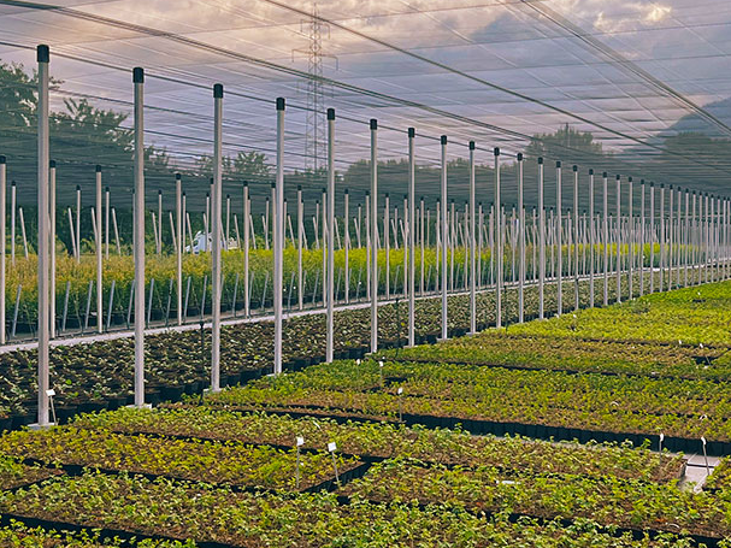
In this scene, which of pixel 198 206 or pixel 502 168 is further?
pixel 198 206

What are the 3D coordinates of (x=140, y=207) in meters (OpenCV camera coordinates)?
(-2.51, -0.75, 11.86)

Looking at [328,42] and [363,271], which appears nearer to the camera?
[328,42]

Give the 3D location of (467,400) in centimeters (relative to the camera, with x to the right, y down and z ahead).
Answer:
(122, 149, 1245)

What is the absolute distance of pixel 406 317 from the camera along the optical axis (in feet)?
76.6

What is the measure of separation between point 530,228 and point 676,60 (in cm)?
4242

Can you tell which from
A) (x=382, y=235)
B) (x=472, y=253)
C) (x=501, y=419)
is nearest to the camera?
(x=501, y=419)

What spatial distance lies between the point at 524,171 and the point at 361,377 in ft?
52.2

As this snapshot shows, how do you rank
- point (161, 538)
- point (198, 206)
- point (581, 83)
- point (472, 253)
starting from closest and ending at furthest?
point (161, 538) → point (581, 83) → point (472, 253) → point (198, 206)

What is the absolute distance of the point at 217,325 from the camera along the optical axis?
13122 millimetres

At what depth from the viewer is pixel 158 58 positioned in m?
12.2

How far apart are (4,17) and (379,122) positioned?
943 centimetres

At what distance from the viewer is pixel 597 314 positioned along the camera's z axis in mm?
24504

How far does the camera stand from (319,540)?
6894 millimetres

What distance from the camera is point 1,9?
9.74 meters

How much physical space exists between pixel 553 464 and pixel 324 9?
4817 mm

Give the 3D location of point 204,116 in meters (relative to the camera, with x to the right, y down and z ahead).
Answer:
(-2.61, -2.56, 17.05)

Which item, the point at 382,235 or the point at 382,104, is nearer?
the point at 382,104

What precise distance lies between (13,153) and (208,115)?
4.84 metres

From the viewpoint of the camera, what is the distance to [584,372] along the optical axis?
14927 millimetres

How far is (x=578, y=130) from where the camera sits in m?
20.0

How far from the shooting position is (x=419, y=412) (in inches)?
461

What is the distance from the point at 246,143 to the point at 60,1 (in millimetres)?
11441
